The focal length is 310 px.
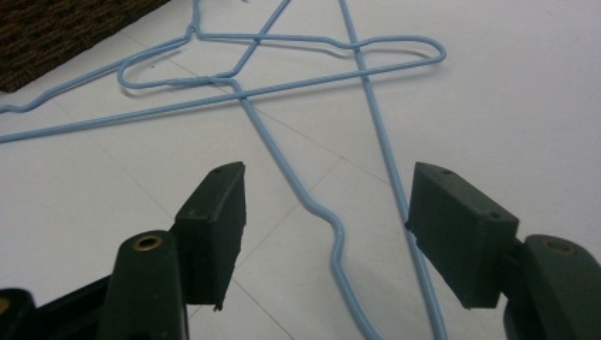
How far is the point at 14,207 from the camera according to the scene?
198mm

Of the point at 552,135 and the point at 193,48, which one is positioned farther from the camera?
the point at 193,48

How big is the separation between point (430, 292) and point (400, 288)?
0.041 feet

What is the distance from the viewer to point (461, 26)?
24.9 cm

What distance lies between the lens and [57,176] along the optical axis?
20.9cm

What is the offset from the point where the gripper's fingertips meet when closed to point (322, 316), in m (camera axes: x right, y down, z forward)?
(0.001, 0.059, 0.024)

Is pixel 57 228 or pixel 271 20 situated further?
pixel 271 20

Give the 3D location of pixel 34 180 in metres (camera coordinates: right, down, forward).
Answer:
(-0.181, 0.008, 0.209)

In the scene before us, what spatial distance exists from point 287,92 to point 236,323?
0.513ft

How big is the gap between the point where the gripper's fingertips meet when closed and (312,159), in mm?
78

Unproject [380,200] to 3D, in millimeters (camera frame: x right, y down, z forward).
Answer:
(44, 17, 167)

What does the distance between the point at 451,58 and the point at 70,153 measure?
0.287 metres

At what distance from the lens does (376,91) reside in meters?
0.217

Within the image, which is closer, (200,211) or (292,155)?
(200,211)

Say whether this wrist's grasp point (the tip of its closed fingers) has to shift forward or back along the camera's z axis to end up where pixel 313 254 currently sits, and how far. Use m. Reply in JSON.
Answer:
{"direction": "forward", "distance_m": 0.042}

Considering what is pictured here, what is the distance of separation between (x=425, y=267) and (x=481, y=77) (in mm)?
146

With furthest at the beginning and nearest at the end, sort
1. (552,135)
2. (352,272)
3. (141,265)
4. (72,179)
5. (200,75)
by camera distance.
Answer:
(200,75) > (72,179) > (552,135) > (352,272) > (141,265)

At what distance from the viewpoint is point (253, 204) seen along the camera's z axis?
0.176 metres

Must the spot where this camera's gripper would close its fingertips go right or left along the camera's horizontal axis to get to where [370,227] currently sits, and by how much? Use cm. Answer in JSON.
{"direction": "right", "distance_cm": 2.8}

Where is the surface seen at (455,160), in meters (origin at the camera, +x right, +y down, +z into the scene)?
(0.089, -0.005, 0.176)

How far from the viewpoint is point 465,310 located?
0.428ft

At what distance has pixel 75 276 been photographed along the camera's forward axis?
164 mm

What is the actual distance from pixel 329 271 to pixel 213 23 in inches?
10.49

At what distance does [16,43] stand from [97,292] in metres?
0.314

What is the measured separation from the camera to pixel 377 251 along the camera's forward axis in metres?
0.151

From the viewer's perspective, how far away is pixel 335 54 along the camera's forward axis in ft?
0.814

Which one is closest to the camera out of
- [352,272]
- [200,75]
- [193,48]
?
[352,272]
